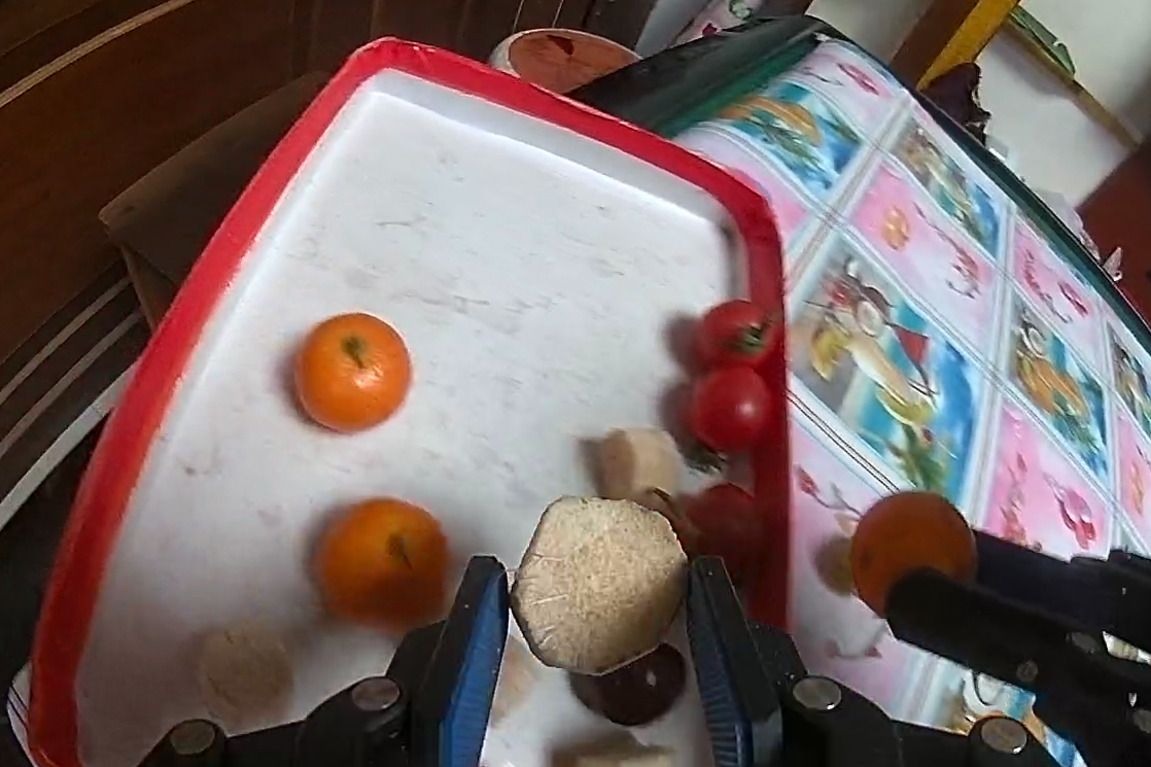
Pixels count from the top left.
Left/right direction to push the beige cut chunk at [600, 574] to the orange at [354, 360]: left.
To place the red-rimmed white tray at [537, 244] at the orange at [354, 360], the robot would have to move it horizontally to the left in the image.
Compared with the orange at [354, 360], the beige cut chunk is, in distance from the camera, closer.
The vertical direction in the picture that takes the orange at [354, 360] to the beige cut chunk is down.
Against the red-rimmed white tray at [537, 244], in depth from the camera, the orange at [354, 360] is closer.
